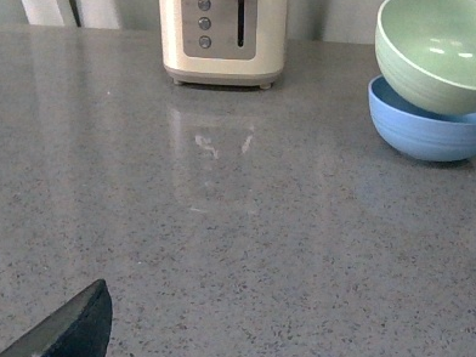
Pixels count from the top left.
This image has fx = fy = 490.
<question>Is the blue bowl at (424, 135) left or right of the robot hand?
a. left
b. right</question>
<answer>b</answer>
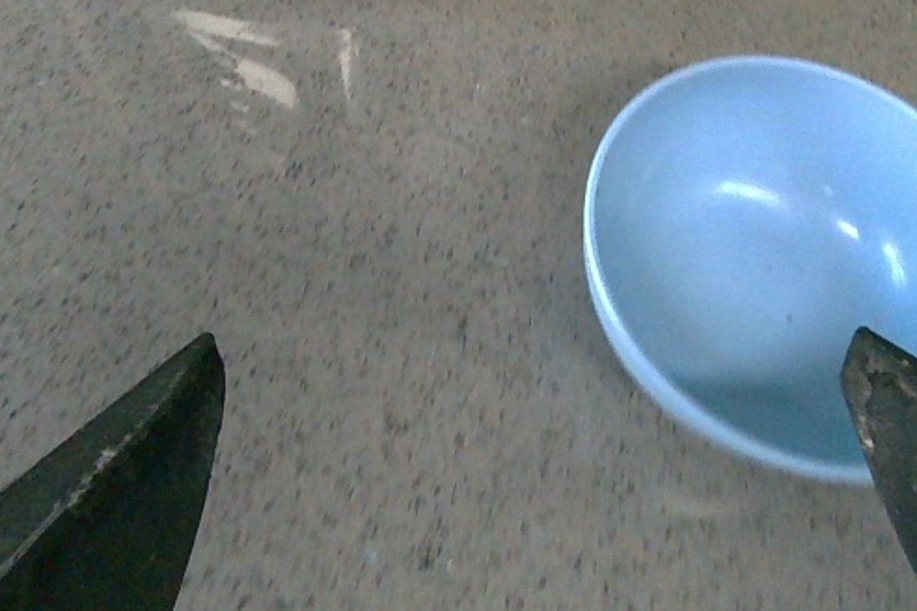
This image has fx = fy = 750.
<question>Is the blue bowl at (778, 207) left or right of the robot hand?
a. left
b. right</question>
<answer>b</answer>
